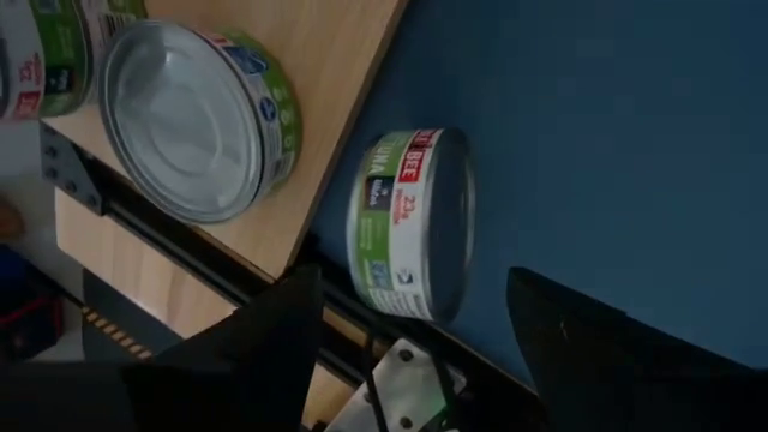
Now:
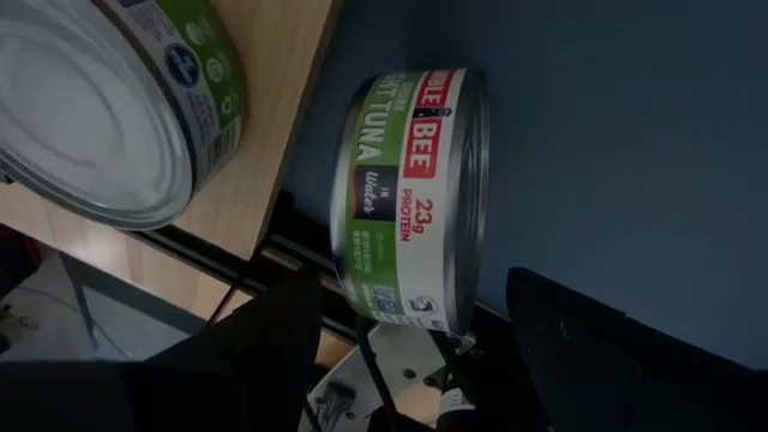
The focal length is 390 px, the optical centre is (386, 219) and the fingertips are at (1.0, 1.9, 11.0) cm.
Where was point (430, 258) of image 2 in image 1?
[411, 237]
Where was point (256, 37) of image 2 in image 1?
[312, 105]
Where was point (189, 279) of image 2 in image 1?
[217, 311]
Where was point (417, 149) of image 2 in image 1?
[408, 166]
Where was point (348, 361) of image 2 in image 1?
[348, 409]
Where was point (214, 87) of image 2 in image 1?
[283, 126]
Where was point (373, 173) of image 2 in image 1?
[379, 180]
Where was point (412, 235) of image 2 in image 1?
[400, 220]
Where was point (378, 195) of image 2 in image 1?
[380, 193]
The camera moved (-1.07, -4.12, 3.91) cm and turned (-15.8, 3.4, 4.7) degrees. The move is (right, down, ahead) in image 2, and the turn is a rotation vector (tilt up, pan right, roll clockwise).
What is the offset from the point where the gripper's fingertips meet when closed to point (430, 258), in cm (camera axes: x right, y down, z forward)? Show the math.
Same point in image 1: (411, 237)
Lens distortion: small
With the camera's turn undone = (411, 237) rotated by (15.8, -3.4, -4.7) degrees = (385, 127)
Parallax in y = 127 - 258 = -131 px
Pixels from centre = 127 - 219 = -92 px
Depth = (focal length × move down - pixels from centre × move ahead) / parallax = (390 × (-4.12) - (-92) × 3.91) / (-131) = (-1606.8 - (-359.72)) / (-131) = -1247.08 / (-131) = 9.5 cm
Right of the camera = (x - centre x) × depth / focal length = (430 - 386) × 9.5 / 390 = 1.1 cm
Down from the camera = (y - centre y) × depth / focal length = (258 - 219) × 9.5 / 390 = 0.9 cm
Offset = (right, down, depth) - fingertips = (1.1, 0.9, 9.5) - (1.0, 1.9, 11.0) = (0.1, -1.0, -1.5) cm
Would closing now pinch that exact spot? maybe
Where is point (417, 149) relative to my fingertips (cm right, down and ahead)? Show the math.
Same point in image 1: (408, 166)
Lens distortion: small
With the camera's turn undone = (408, 166) rotated by (15.8, -3.4, -4.7) degrees = (376, 49)
Parallax in y = 49 - 149 = -100 px
Pixels from centre = 49 - 219 = -170 px
Depth = (focal length × move down - pixels from centre × move ahead) / parallax = (390 × (-4.12) - (-170) × 3.91) / (-100) = (-1606.8 - (-664.7)) / (-100) = -942.1 / (-100) = 9.4 cm
Right of the camera = (x - centre x) × depth / focal length = (417 - 386) × 9.4 / 390 = 0.7 cm
Down from the camera = (y - centre y) × depth / focal length = (149 - 219) × 9.4 / 390 = -1.7 cm
Offset = (right, down, depth) - fingertips = (0.7, -1.7, 9.4) - (1.0, 1.9, 11.0) = (-0.3, -3.6, -1.6) cm
Would closing now pinch that exact spot? no
